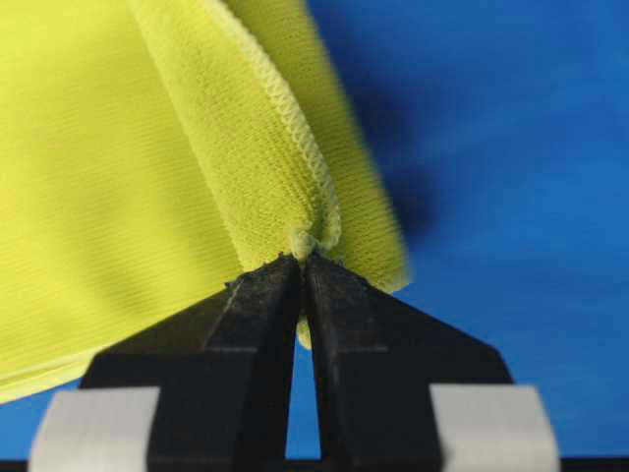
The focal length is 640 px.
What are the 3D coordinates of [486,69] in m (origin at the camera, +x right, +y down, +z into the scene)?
(0.064, -0.064, 0.233)

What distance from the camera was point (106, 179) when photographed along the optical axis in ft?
0.62

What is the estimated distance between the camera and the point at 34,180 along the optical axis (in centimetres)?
18.9

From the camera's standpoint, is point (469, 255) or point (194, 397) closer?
point (194, 397)

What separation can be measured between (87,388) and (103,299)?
119 mm

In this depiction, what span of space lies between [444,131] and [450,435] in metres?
0.18

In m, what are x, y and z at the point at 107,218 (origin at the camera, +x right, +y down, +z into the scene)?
(-0.060, -0.008, 0.188)

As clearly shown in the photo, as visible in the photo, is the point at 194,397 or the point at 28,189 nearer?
the point at 194,397

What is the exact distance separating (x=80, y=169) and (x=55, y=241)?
0.073 feet

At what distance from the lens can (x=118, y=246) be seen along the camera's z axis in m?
0.19

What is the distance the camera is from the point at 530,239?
0.759 ft

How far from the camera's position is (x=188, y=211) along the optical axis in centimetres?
18.9

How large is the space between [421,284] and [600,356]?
0.07 m

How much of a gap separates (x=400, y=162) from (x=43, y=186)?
0.394ft

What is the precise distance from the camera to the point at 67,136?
0.621ft

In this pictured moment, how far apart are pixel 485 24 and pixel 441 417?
196mm

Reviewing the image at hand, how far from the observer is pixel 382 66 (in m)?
0.23

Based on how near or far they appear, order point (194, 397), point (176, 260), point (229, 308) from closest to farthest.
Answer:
1. point (194, 397)
2. point (229, 308)
3. point (176, 260)

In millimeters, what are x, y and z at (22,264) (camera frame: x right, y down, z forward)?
(-85, 6, 188)

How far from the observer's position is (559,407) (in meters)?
0.23

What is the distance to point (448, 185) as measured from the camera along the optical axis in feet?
0.76

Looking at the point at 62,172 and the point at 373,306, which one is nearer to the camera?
the point at 373,306

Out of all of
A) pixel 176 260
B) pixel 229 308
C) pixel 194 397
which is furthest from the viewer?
pixel 176 260
